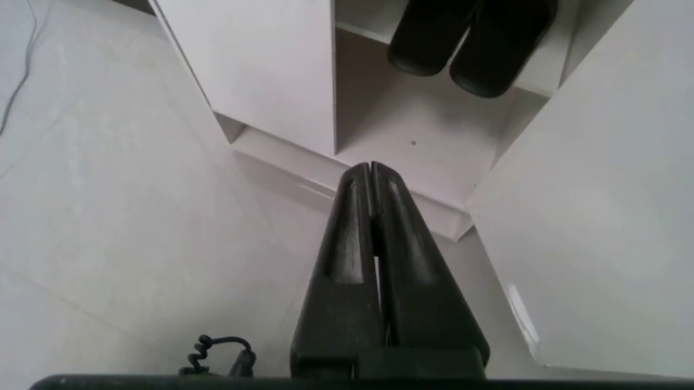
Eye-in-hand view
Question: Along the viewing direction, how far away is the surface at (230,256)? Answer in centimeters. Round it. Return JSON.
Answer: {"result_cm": 76}

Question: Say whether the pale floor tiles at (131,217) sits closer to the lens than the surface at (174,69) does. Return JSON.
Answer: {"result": true}

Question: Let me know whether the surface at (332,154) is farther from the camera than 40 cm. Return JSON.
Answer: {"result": true}

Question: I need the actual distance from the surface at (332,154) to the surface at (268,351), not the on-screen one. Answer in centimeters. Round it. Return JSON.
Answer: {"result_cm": 41}

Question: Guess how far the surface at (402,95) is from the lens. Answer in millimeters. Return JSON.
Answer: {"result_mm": 729}

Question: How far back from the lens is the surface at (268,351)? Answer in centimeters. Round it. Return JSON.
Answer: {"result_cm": 70}

